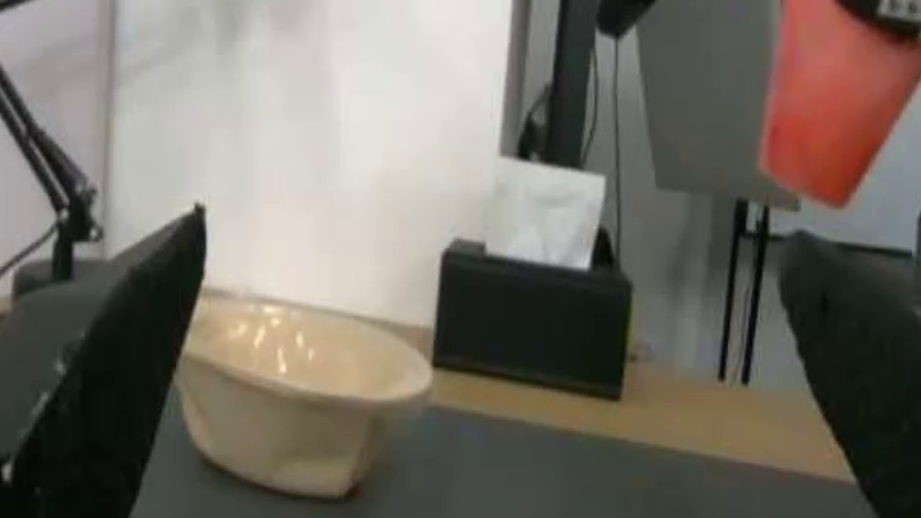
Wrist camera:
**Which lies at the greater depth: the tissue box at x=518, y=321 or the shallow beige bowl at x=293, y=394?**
The tissue box.

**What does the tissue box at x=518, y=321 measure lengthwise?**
Around 19.9 centimetres.

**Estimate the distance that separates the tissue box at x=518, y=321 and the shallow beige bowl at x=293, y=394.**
Around 38.3 centimetres.

